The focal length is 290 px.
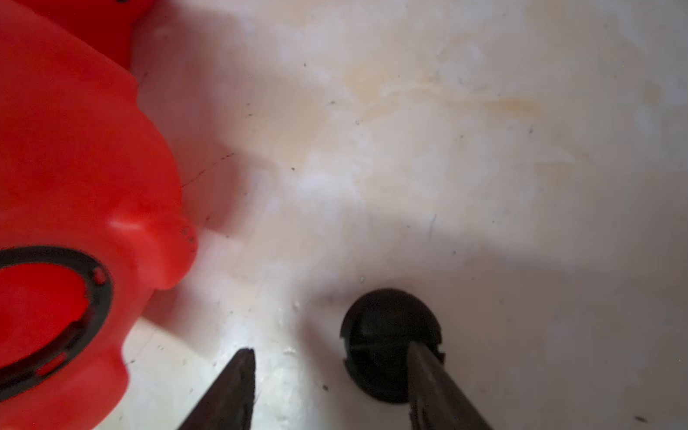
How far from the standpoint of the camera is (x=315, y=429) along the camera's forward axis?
114 mm

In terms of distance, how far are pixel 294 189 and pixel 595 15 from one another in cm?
12.9

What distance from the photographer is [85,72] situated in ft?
0.27

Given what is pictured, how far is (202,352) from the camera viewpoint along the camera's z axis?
12.6 cm

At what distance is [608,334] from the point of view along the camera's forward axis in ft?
0.33

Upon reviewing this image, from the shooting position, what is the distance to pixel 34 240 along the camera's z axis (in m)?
0.07

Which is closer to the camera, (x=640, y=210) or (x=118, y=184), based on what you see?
(x=118, y=184)

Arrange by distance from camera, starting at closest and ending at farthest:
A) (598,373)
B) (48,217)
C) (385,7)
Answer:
1. (48,217)
2. (598,373)
3. (385,7)

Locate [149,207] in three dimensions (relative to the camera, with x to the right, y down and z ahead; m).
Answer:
(-0.060, -0.002, 0.087)

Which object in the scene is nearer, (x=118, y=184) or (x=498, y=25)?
(x=118, y=184)

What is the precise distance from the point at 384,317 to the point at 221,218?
0.267 feet

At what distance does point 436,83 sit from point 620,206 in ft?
0.24

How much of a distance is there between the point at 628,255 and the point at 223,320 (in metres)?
0.15

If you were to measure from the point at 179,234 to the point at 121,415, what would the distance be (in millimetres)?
100

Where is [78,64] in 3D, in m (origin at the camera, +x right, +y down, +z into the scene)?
(-0.080, -0.042, 0.081)

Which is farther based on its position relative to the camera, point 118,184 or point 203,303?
point 203,303

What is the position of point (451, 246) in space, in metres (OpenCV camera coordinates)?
(0.040, 0.011, 0.112)

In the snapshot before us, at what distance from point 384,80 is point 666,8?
99 millimetres

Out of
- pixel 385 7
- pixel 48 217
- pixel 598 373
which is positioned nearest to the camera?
pixel 48 217

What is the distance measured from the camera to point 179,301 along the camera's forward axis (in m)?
0.13

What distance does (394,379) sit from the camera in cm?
10.8

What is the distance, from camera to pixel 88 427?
0.312 feet

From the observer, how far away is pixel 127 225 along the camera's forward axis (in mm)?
83
